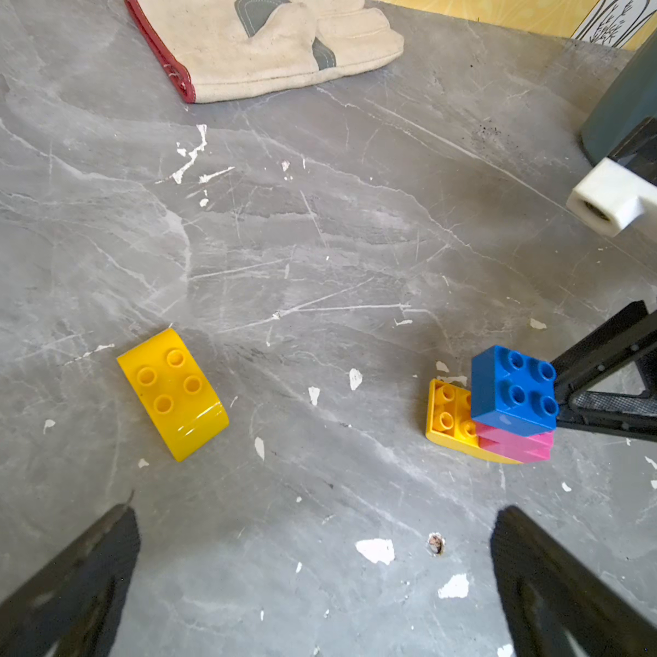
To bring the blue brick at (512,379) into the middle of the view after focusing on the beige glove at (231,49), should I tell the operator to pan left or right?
right

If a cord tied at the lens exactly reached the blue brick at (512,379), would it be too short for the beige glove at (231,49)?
yes

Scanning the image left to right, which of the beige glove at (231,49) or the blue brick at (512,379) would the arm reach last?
the blue brick

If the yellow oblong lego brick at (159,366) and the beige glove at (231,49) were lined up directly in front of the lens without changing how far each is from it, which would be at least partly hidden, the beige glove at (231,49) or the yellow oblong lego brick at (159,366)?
the beige glove

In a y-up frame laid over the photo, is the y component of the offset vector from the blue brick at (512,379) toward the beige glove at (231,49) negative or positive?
positive

